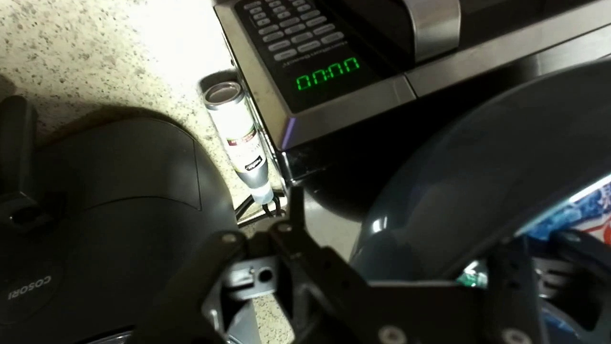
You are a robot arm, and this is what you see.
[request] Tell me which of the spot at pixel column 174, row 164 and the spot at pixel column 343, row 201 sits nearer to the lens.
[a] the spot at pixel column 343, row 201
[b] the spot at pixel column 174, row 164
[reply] a
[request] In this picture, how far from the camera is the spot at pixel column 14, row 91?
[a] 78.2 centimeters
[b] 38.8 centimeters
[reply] b
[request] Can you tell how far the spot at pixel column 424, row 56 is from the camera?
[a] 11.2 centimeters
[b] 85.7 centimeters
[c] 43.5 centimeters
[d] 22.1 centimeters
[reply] d
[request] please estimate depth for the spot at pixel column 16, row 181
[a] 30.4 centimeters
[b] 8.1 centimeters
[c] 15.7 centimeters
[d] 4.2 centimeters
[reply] a
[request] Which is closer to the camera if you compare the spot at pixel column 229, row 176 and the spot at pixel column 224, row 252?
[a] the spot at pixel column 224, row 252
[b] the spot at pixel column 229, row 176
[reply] a
